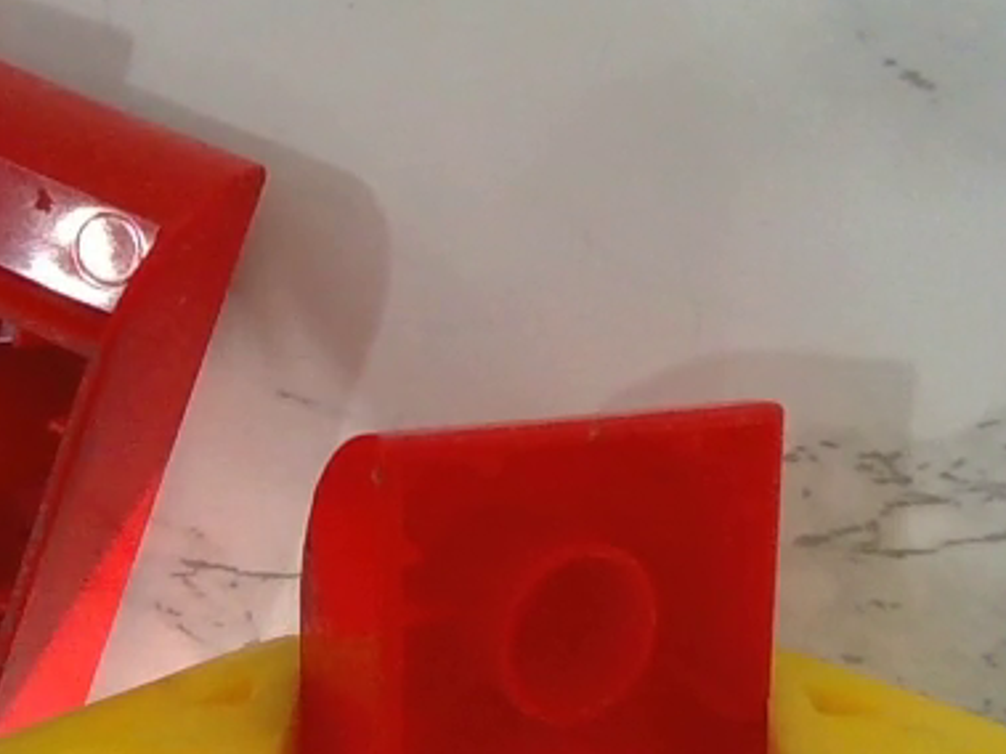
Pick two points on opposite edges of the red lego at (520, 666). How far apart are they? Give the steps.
Physical size ≈ 3.5 cm
Edges: (303, 666), (771, 666)
Apparent size = 771 − 303 = 468 px
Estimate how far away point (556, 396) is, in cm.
10.0
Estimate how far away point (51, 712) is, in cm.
10.0
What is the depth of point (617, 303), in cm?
9.8
